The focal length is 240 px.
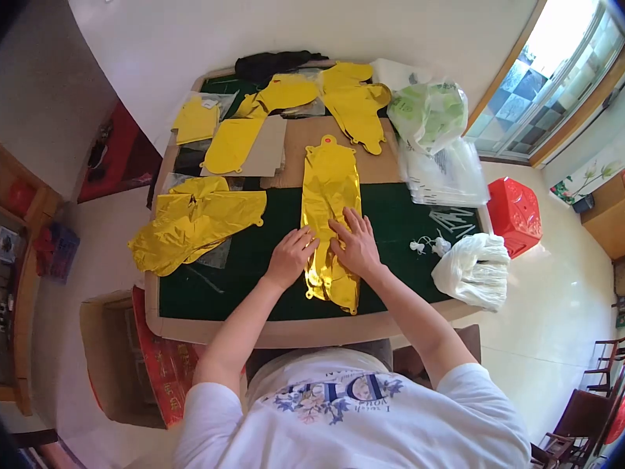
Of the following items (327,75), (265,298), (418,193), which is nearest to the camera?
(265,298)

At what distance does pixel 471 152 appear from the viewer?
1.945 ft

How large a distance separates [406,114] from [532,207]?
36.73 inches

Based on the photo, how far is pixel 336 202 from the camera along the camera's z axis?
56.2 cm

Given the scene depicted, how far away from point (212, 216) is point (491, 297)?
720 mm

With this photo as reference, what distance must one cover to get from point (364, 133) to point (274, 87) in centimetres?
34.8

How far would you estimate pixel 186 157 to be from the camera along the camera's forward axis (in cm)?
114.4

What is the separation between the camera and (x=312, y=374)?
35.8 centimetres

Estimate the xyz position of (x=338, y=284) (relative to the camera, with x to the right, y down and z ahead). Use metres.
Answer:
(0.055, 0.105, 0.500)

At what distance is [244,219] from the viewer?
53.3 centimetres

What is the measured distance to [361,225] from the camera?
51.7 cm

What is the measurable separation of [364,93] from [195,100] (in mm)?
579

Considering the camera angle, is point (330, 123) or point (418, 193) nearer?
point (418, 193)

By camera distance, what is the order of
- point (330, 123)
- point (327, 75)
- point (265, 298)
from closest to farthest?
point (265, 298), point (330, 123), point (327, 75)

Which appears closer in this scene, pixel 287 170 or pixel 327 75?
pixel 287 170

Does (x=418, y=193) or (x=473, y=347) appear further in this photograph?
(x=473, y=347)

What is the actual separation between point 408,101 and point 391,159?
219 millimetres

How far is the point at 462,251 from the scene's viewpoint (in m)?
0.462

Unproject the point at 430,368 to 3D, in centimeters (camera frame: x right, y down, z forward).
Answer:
(18.9, 21.7, 30.8)

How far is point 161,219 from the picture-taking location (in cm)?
50.8

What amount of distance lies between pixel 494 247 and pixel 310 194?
50.8cm

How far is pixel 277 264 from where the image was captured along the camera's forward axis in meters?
0.462

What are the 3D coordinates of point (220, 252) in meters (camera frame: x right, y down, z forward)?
(-0.207, 0.040, 0.512)
